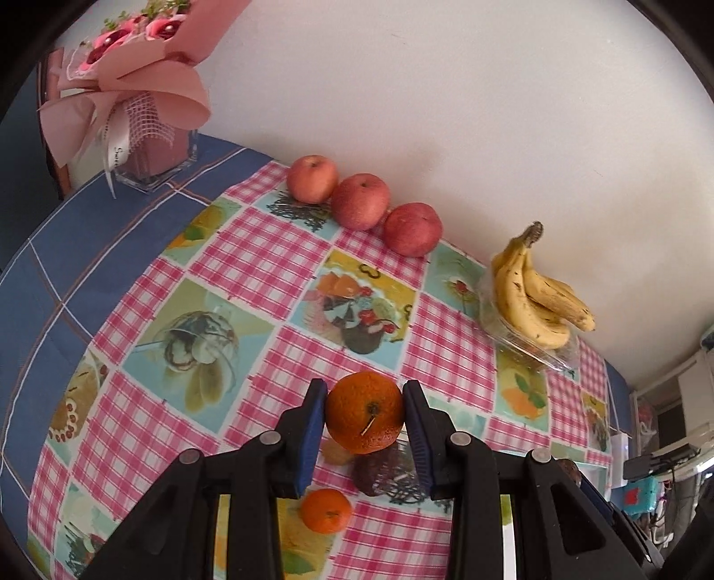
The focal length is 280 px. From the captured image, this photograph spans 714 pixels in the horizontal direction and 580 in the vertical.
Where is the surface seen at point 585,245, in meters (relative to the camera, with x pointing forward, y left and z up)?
(0.322, -0.359, 0.110)

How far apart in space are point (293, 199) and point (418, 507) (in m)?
0.395

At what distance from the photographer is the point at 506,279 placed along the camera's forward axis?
27.7 centimetres

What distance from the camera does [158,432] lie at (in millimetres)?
164

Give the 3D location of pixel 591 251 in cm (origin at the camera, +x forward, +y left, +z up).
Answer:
(32.3, -37.4, 10.3)

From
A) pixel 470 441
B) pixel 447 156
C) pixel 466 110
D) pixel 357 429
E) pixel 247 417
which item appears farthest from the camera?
pixel 447 156

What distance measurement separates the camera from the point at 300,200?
338 mm

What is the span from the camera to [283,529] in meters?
0.161

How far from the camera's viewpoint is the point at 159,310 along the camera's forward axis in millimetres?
213

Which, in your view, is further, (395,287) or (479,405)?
(395,287)

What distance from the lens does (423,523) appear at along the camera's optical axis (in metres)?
0.195

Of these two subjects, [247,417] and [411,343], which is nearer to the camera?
[247,417]

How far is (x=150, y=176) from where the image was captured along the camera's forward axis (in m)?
0.266

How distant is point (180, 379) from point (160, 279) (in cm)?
11.1

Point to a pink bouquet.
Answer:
(134, 67)

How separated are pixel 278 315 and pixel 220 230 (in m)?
0.132

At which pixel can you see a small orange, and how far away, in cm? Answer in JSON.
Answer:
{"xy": [326, 511], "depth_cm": 15.7}

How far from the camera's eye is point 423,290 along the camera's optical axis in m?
0.341

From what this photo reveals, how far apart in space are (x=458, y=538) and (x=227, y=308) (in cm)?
25.3
